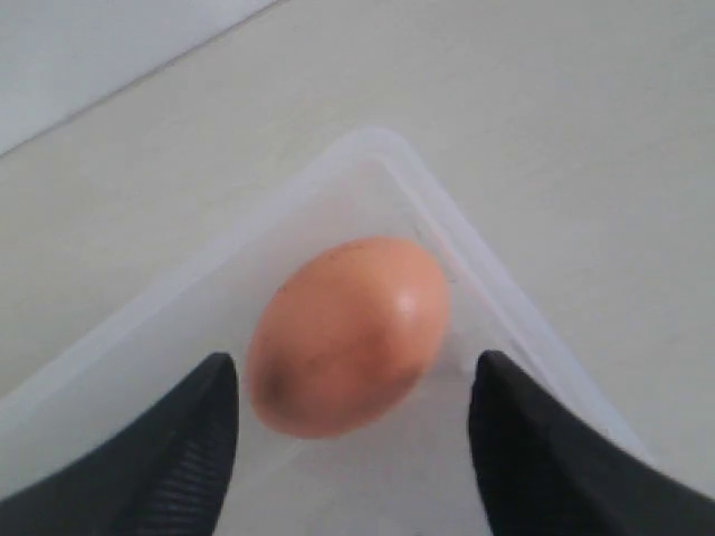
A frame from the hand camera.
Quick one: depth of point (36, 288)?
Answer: 0.213 meters, roughly.
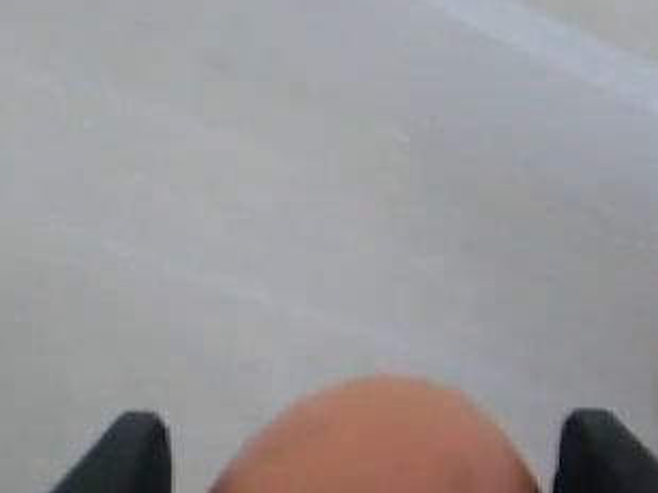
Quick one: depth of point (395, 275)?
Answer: 0.211 meters, roughly.
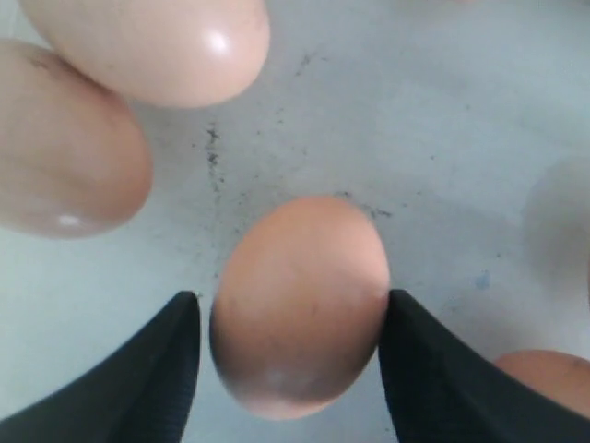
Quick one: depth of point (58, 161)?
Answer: 0.101 meters, roughly.
